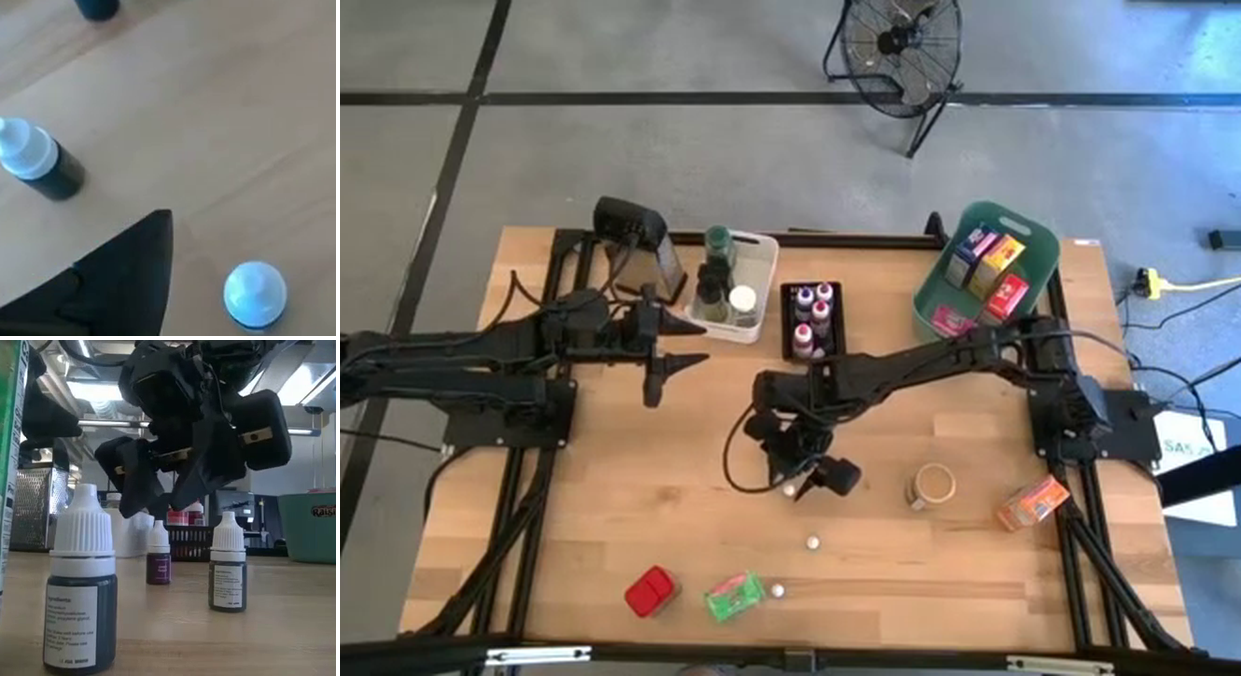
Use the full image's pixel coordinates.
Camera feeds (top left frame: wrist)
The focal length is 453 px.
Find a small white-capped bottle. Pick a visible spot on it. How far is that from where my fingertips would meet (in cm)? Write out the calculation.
Where the fingertips would meet: pixel (271, 231), depth ≈ 10.9 cm
Small white-capped bottle: pixel (255, 296), depth ≈ 14.1 cm
Forward = object depth - fingertip depth = 14.1 - 10.9 = 3.2 cm
Right of the fingertips ≈ -0.2 cm
Down from the fingertips ≈ 2.6 cm
Total distance = √(forward² + right² + down²) = √(3.2² + (-0.2)² + 2.6²) = 4.1 cm
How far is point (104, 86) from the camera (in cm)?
19.7
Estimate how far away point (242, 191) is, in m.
0.17
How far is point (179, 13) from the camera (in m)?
0.21
